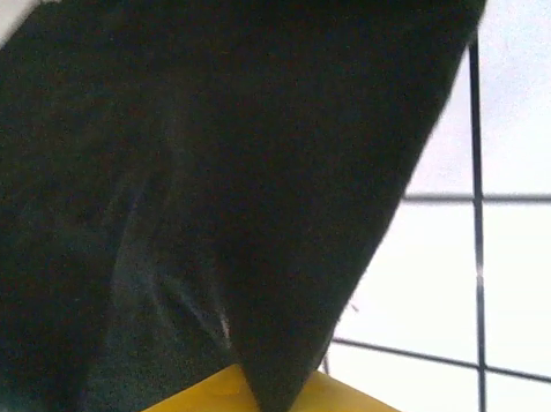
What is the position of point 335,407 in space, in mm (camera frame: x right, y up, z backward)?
(9, -31, -70)

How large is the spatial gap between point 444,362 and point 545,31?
0.181m

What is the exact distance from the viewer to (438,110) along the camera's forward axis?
0.216 m

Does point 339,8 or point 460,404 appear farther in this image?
point 460,404

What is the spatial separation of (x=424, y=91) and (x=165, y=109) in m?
0.128

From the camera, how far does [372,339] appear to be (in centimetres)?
28.9

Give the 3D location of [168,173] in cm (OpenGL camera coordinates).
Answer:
(-5.1, 1.5, -21.6)

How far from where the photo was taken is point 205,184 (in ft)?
0.682

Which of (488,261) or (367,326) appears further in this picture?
(367,326)

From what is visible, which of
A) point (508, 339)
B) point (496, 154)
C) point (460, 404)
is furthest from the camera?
point (460, 404)

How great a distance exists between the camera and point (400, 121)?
21.4 centimetres

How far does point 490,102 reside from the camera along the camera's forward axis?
0.213 meters

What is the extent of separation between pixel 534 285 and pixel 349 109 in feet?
0.418

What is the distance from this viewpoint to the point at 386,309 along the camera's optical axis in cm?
27.7

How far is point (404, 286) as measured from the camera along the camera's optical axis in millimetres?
265

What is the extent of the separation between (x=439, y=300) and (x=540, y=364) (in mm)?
58

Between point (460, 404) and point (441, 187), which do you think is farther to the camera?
point (460, 404)

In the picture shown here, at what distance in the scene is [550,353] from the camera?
236mm

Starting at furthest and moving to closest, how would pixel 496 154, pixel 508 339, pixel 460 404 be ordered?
pixel 460 404
pixel 508 339
pixel 496 154

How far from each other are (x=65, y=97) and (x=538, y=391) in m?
0.303

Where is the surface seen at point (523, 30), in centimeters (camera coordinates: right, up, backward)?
(10.5, 7.4, -19.8)

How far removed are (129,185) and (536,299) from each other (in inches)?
8.24

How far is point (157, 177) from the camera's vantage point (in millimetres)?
216
